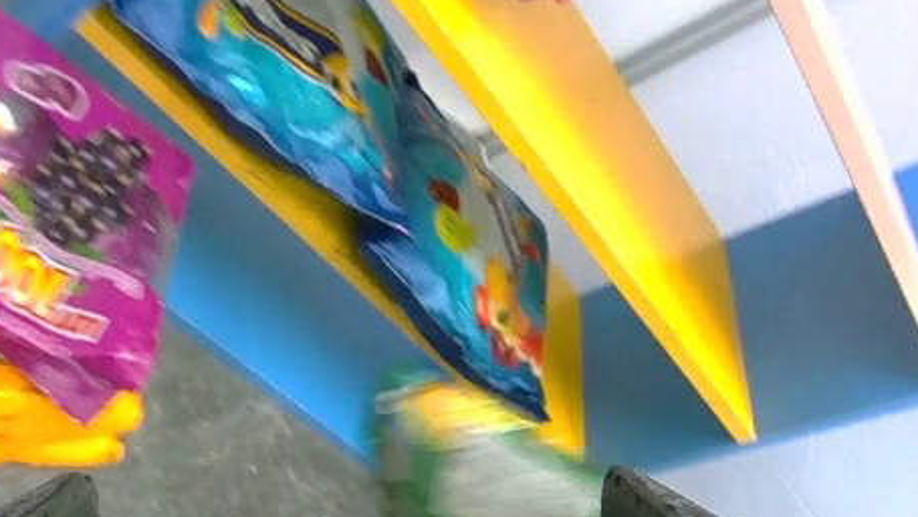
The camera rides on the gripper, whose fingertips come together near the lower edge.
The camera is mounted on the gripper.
Q: Lateral offset direction of the yellow board seen at (517, 49) relative to the TCP: left or right?
A: Right!
Q: Advance the TCP 200 millimeters along its approach direction: would it remain short of the yellow board seen at (517, 49)? True or false?
A: true
